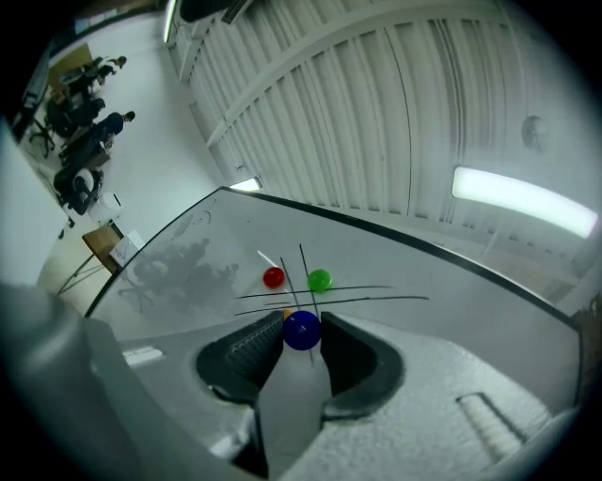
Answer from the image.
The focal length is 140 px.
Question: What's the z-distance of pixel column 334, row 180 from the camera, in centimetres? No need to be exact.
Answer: 161 cm

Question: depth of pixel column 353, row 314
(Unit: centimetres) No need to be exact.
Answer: 13 cm

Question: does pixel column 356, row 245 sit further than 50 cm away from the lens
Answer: no

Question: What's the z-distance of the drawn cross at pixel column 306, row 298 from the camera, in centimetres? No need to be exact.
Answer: 15 cm

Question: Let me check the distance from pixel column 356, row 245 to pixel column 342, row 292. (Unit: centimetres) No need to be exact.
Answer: 7 cm

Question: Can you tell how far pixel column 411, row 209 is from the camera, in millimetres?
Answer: 1198 mm

